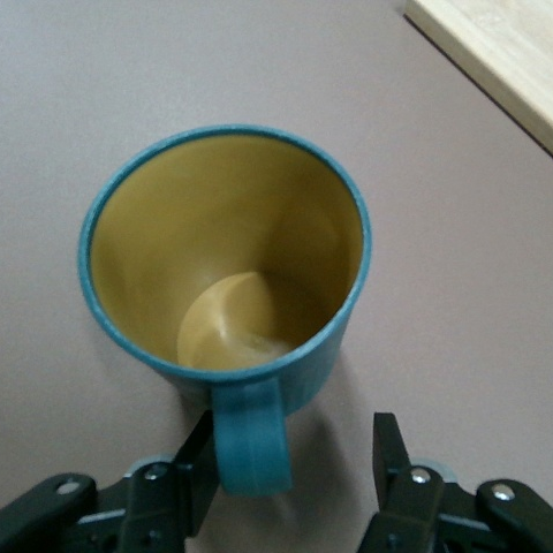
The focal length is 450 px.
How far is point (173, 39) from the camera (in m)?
0.305
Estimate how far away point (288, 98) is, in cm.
28.7
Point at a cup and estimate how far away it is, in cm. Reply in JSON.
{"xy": [225, 247], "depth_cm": 19.7}
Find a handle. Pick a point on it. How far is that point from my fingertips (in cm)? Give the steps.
Where the fingertips would meet: at (299, 450), depth ~ 16.4 cm
Handle: at (250, 438), depth ~ 11.6 cm
Ahead = object depth - fingertip depth = 11.6 - 16.4 = -4.8 cm
Right of the fingertips ~ -1.0 cm
Down from the fingertips ~ -2.1 cm
Total distance = sqrt(ahead**2 + right**2 + down**2) = sqrt((-4.8)**2 + (-1.0)**2 + (-2.1)**2) = 5.3 cm
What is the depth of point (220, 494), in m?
0.182
